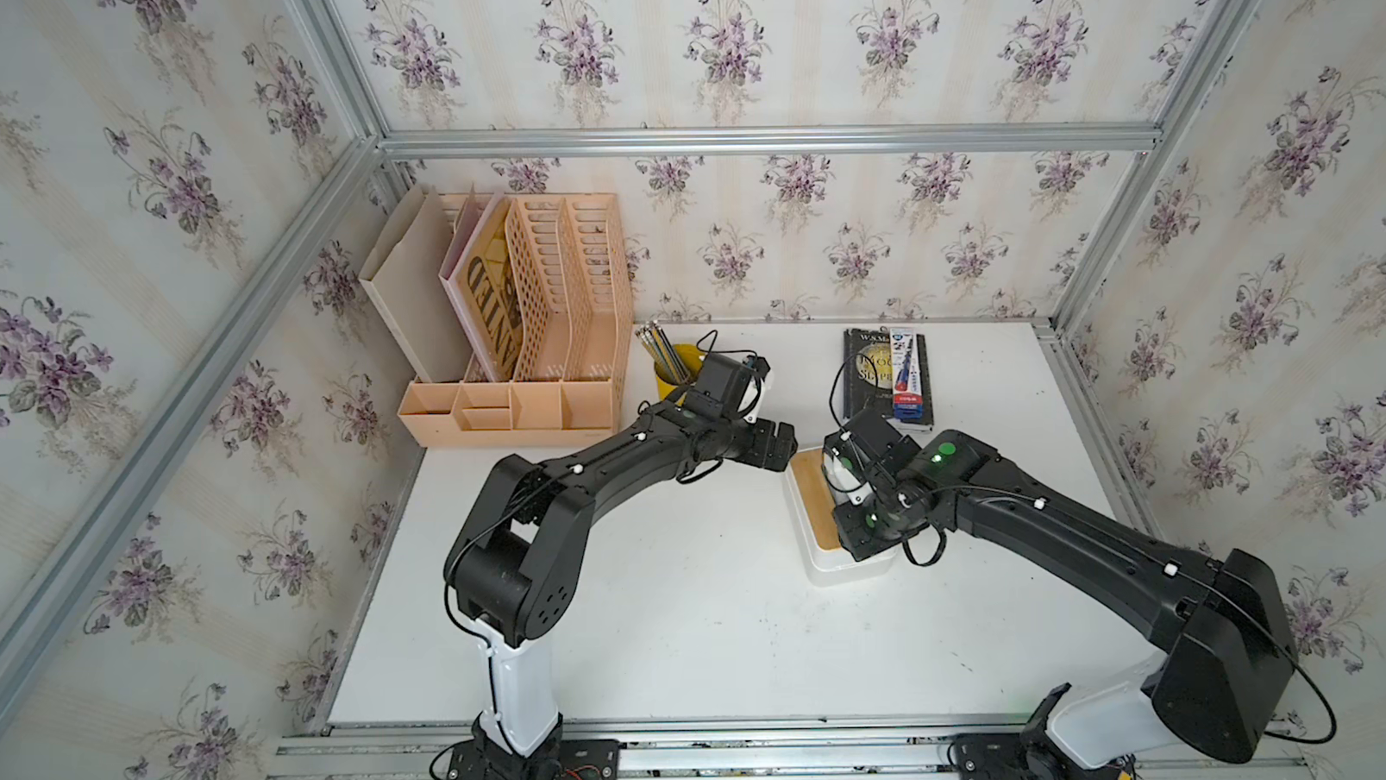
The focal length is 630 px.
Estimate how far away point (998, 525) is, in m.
0.525
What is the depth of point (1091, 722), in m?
0.582
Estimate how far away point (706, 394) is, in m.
0.749
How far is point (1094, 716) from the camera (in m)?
0.580
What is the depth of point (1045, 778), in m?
0.662
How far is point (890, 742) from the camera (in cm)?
77.6
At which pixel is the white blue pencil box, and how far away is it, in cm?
(906, 350), 114.4 cm
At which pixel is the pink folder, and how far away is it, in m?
(475, 210), 1.037 m
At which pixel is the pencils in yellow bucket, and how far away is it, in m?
(660, 349), 0.988 m
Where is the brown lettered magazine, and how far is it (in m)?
(486, 268), 0.954 m
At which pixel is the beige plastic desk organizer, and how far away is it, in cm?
(546, 279), 117.0 cm
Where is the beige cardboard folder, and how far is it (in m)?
(401, 269), 0.873 m
